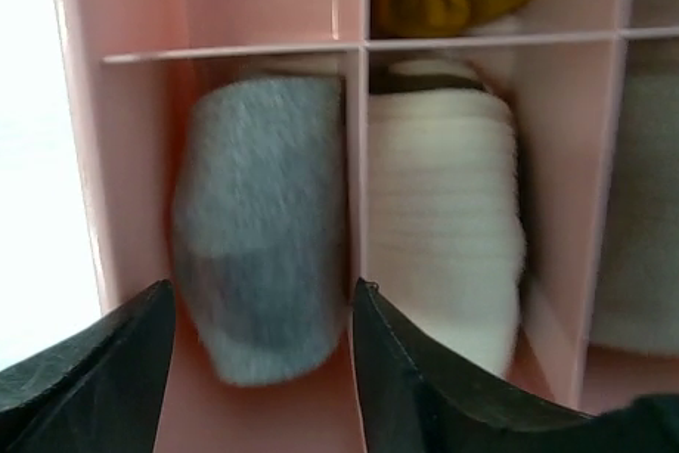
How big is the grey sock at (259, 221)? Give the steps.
True span ≈ 8.5 cm
Edges: (259, 78), (259, 384)
Span in pixels = 384 − 78 = 306 px
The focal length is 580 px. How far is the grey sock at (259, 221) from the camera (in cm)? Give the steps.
Depth = focal length × true span / span in pixels = 580 × 8.5 / 306 = 16.1 cm
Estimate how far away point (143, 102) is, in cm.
16.5
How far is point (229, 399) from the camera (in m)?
0.180
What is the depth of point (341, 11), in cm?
17.7
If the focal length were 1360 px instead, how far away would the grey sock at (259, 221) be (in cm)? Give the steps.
Depth = focal length × true span / span in pixels = 1360 × 8.5 / 306 = 37.8 cm
